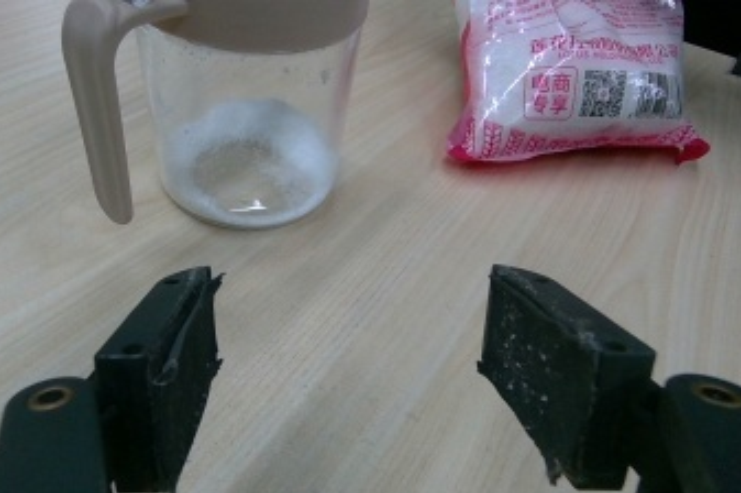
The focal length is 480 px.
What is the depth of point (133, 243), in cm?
18.3
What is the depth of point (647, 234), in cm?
22.3
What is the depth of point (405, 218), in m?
0.210
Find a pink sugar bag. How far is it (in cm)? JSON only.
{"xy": [572, 60], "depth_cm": 22.6}
